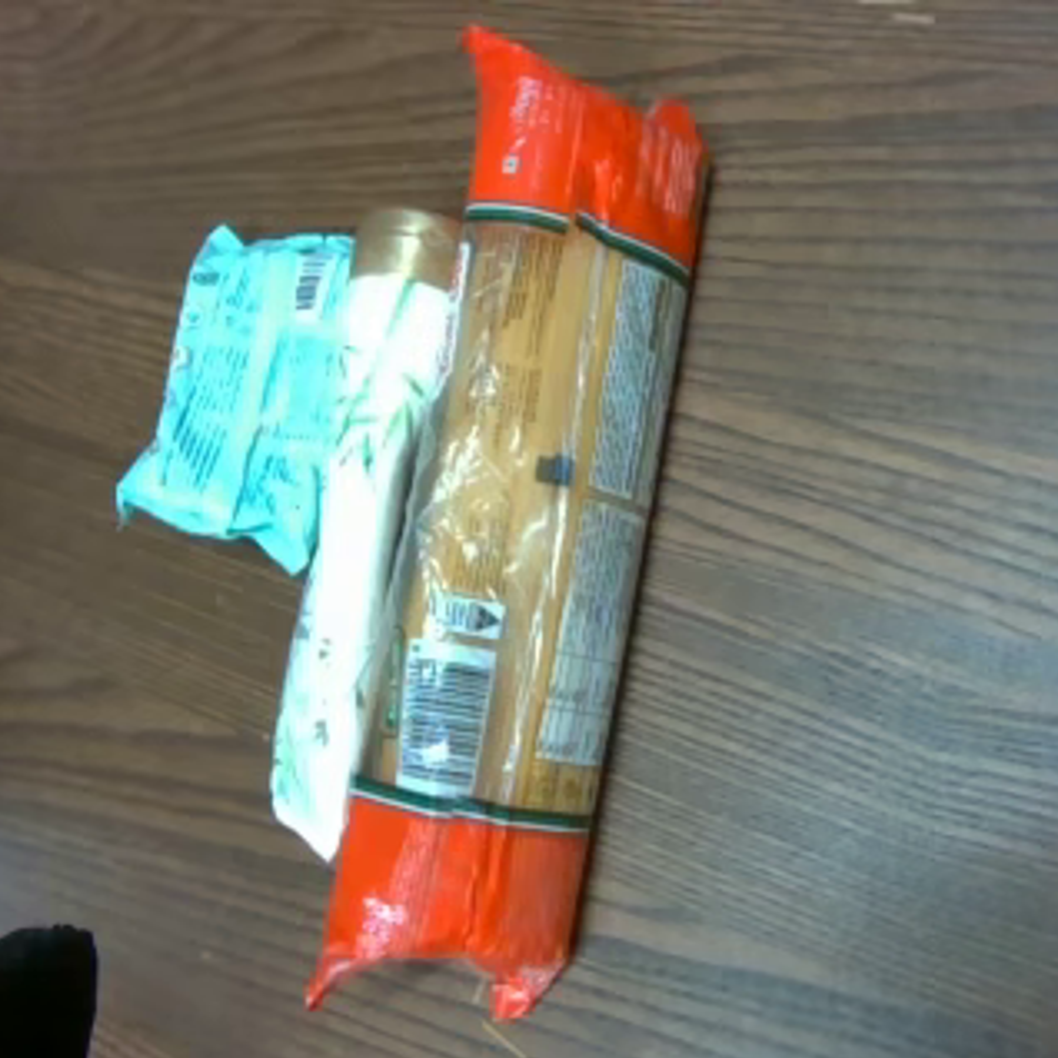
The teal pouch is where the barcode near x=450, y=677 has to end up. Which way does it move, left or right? Left
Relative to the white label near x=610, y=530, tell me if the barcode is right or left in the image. Left
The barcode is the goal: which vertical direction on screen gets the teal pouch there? Down
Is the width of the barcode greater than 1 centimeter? Yes
